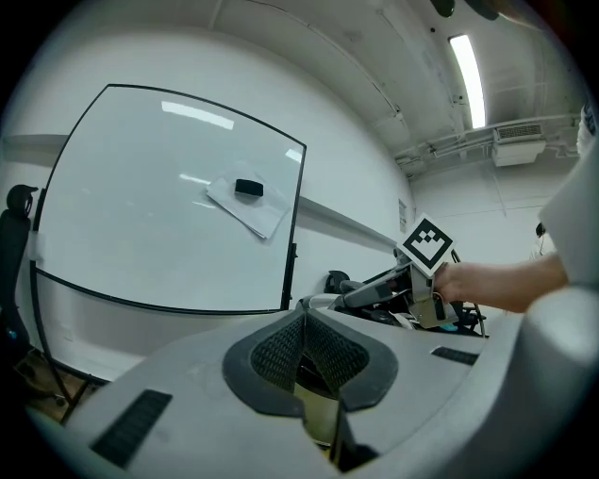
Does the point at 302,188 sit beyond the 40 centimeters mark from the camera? Yes.
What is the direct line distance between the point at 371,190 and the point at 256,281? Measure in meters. Approximately 1.468 meters.
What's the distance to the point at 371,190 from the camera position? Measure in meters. Around 1.414 meters.
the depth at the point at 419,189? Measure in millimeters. I'd say 2366 millimeters.
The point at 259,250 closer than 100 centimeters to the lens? Yes.
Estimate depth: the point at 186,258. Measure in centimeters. I'd say 41.0 centimeters.
